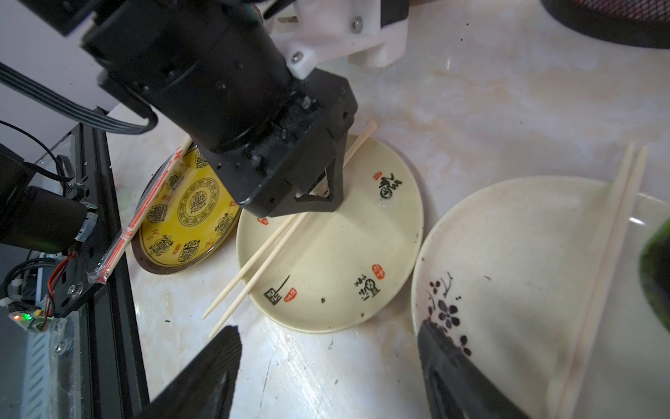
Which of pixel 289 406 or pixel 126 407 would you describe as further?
pixel 126 407

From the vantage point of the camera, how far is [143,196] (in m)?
0.26

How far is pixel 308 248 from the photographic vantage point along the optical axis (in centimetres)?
19.8

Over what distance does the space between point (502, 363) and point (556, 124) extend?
0.16m

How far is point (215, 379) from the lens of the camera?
0.258ft

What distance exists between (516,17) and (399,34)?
0.17 m

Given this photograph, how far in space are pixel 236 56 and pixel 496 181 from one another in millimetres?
181

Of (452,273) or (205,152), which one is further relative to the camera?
(452,273)

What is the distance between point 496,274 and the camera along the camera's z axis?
0.499 feet

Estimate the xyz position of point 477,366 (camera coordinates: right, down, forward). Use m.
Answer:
(0.079, 0.081, 0.138)

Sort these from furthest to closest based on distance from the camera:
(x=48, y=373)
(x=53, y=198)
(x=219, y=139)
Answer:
(x=53, y=198) > (x=48, y=373) > (x=219, y=139)

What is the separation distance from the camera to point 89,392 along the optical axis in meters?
0.21

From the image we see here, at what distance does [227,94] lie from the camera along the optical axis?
90 millimetres

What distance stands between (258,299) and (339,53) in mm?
159

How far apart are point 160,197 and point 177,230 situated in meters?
0.05

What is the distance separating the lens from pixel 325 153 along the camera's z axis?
10.4cm

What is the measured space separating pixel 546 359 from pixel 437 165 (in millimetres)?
127

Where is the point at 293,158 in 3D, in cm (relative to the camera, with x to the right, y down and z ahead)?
(-1.7, -1.9, 9.5)

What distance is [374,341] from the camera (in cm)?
16.1

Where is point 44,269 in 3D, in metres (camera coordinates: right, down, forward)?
(-0.386, 0.075, 0.307)

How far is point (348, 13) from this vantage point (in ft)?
0.41

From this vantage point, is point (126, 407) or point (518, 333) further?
point (126, 407)

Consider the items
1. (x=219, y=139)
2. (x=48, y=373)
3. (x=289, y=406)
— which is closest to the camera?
(x=219, y=139)
